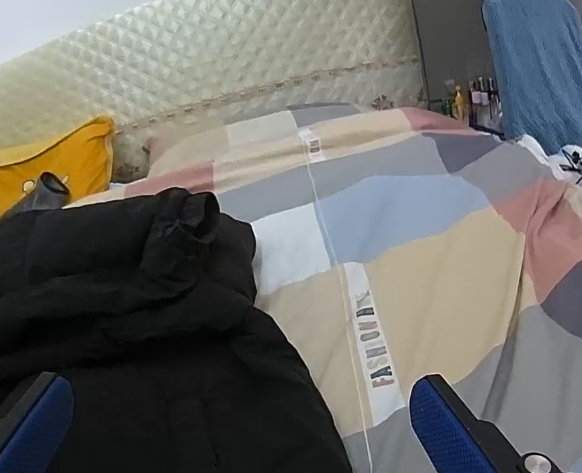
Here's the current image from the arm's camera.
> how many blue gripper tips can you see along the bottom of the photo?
there are two blue gripper tips.
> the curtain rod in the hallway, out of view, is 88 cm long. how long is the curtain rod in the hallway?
it's 88 cm long
> In three-dimensional space, how far apart are the black coat at x=122, y=347 and the checked bedspread at x=471, y=281?
Approx. 35.2 cm.
> depth from camera for the spot at x=414, y=238
Approx. 50.9 cm.
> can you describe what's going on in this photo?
a black garment is lying on a bed covered with a colour-block spread in beige, grey, blue and pink. behind it there's a pale padded headboard, with something yellow on the left and some bottles and a hanging blue cloth on the right. the blue tips of a gripper poke in at the bottom.
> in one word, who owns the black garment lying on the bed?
unknown
